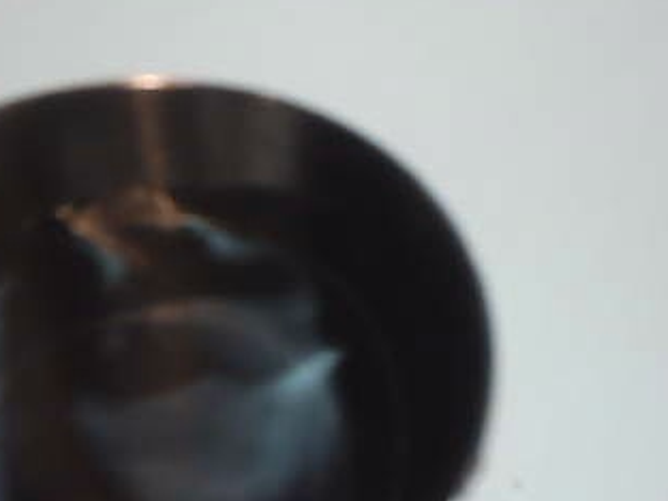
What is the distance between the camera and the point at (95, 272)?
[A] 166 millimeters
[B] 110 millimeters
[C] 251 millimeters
A
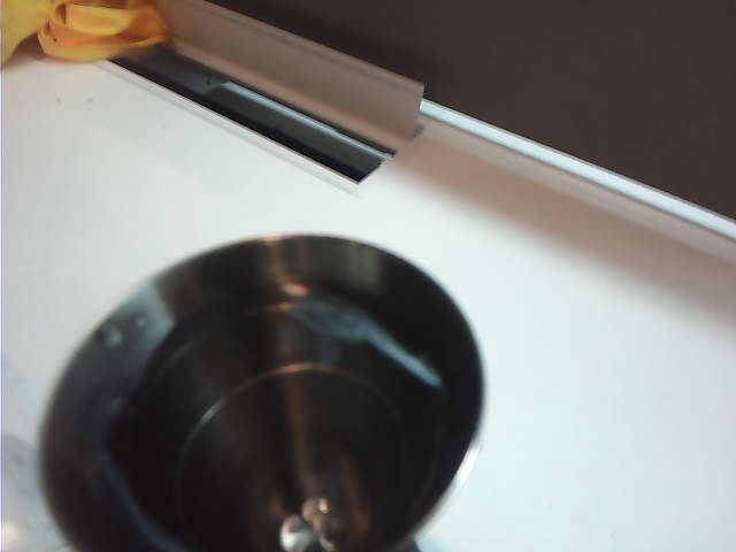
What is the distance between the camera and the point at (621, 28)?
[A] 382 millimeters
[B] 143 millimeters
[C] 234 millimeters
A
